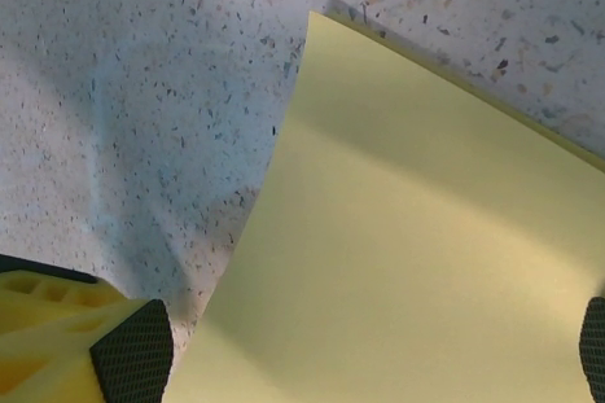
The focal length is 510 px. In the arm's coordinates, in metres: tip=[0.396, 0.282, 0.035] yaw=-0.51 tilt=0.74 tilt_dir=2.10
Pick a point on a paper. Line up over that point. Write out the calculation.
Paper: at (446, 261)
Where the gripper would land: (446, 282)
Gap right in the image ≈ 0.000 m
Gap up in the image ≈ 0.004 m
Image right, in the arm's axes = (cos(yaw), sin(yaw)) = (cos(-0.51), sin(-0.51)) = (0.873, -0.488)
Image up, in the arm's axes = (-sin(yaw), cos(yaw)) = (0.488, 0.873)
Move = gap right × image right + gap up × image up = 0.000 × (0.873, -0.488) + 0.004 × (0.488, 0.873) = (0.002, 0.003) m
Goal = tip + move = (0.396, 0.282) + (0.002, 0.003) = (0.398, 0.285) m
Distance to move = √(0.002² + 0.003²) = 0.004 m
Lined up before moving (within 0.02 m)? 0.004 < 0.02, so yes
